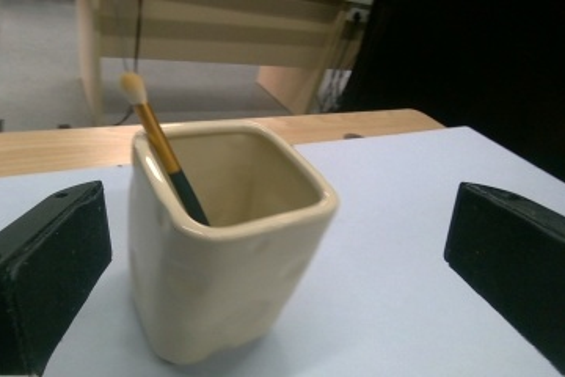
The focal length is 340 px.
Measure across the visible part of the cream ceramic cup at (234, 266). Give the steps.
Real size ≈ 12.6 cm
Endpoints: (227, 123), (239, 344)
Size in the image = √((239 − 227)² + (344 − 123)²) = 221 px
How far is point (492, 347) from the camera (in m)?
0.247
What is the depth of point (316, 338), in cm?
22.4
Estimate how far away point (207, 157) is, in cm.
19.6
